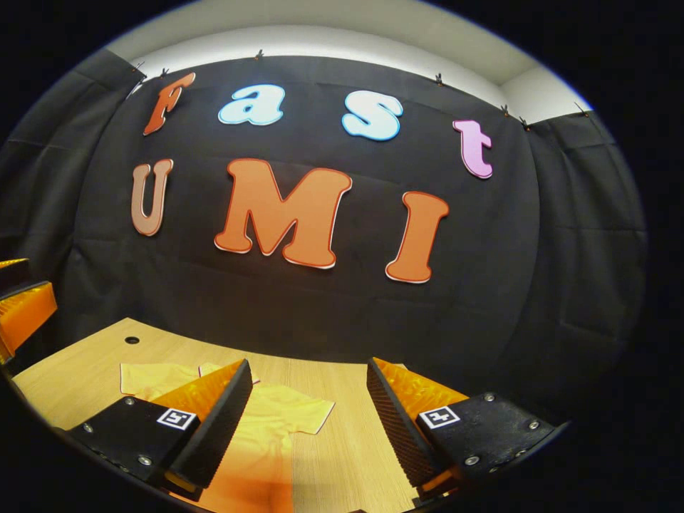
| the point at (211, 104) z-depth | 521mm |
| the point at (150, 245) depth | 554mm |
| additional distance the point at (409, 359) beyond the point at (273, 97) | 179mm |
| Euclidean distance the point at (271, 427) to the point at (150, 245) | 699mm |
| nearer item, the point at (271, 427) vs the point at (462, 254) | the point at (271, 427) |
